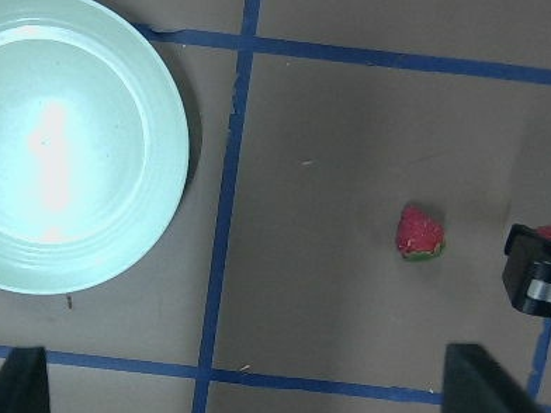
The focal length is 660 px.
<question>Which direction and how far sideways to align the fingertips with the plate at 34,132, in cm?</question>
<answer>12.6 left</answer>
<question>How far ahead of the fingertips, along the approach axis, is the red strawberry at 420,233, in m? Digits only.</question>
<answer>0.269</answer>
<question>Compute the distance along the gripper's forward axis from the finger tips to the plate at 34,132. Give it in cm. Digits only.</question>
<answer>28.6</answer>
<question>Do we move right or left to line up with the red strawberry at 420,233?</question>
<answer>right</answer>
